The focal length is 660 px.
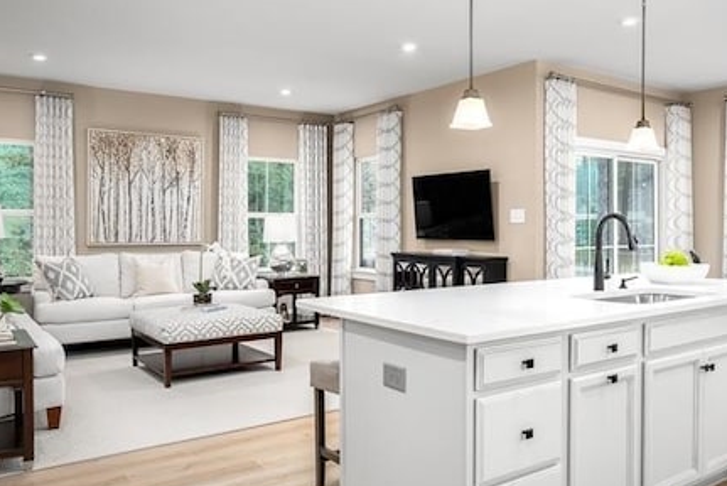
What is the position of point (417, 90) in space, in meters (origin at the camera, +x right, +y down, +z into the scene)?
(0.61, -1.69, 7.33)

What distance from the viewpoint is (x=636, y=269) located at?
22.4 ft

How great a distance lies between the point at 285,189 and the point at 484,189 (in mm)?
3378

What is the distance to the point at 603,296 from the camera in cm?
299

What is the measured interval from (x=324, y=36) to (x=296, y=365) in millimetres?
2730

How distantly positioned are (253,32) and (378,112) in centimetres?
298

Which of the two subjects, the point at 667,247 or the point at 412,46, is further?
the point at 667,247

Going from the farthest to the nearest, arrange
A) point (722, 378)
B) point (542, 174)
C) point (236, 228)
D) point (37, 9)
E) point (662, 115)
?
point (236, 228) → point (662, 115) → point (542, 174) → point (37, 9) → point (722, 378)

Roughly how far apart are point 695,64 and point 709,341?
13.6 feet

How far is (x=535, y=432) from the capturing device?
6.94 ft

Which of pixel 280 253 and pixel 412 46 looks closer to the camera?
pixel 412 46

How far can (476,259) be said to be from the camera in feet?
20.4

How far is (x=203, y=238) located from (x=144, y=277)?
1.26m

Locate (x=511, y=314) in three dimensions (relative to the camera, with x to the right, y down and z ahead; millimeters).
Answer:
(531, 256, 2324)

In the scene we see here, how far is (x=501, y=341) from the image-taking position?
2.03 m

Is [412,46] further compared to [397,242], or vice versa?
[397,242]

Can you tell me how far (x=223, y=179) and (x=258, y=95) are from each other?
3.66 feet

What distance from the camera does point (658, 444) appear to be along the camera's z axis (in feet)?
8.32

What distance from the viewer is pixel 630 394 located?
240 centimetres

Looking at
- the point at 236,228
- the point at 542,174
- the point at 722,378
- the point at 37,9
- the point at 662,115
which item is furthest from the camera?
the point at 236,228

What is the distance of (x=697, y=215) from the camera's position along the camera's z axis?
7.12 m

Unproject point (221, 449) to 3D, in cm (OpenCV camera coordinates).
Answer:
(-75, 111, 364)

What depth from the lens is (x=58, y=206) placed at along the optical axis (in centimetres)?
726
